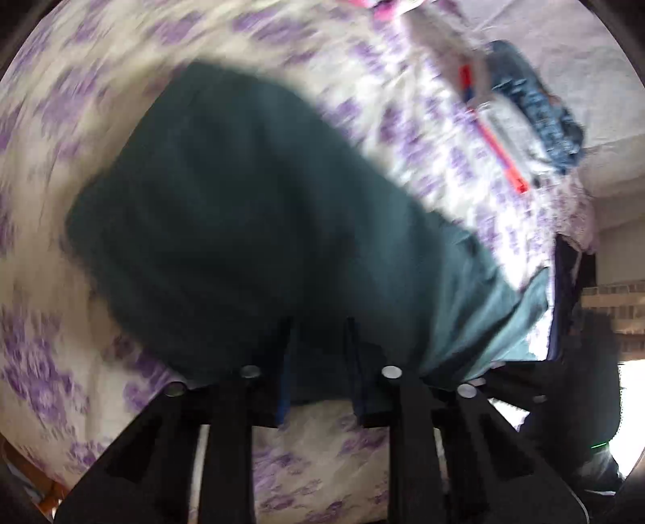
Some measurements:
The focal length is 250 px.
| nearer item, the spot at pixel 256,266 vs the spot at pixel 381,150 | the spot at pixel 256,266 |
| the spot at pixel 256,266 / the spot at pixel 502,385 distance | 18.4 cm |
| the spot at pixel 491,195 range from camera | 25.6 cm |
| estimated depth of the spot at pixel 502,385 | 12.7 cm |
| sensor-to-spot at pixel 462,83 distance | 27.3 cm |
